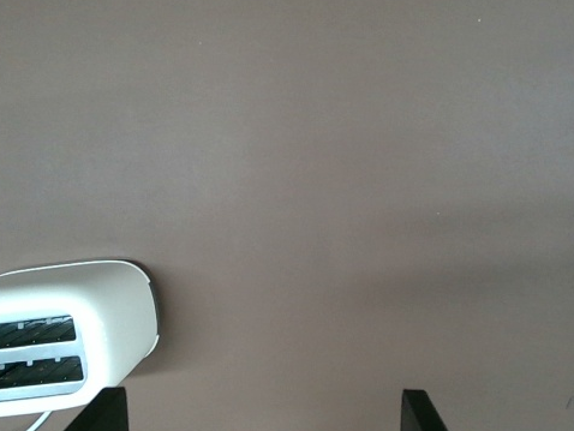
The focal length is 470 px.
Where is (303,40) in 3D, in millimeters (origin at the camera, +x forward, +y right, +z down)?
(586, 20, -216)

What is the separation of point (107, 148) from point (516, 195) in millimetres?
525

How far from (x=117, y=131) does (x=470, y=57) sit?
452 mm

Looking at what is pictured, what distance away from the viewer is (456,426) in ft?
1.995

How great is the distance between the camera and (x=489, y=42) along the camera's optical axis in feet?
1.910

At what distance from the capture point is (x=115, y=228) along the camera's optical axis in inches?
23.74

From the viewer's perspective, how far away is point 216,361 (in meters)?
0.610

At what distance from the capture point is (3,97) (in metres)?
0.596

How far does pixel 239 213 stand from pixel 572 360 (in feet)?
1.584

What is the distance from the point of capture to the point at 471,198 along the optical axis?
1.945 ft

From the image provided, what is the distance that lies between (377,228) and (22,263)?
1.528ft

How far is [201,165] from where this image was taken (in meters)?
0.597

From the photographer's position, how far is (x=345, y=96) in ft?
1.933

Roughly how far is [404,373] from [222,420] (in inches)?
9.91

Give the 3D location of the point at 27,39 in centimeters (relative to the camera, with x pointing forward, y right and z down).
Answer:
(59.2, -32.4, -21.9)

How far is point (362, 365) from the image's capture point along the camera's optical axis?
0.606m

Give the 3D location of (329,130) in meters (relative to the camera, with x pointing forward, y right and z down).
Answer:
(0.592, 0.054, -0.106)

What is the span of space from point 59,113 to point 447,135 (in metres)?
0.490
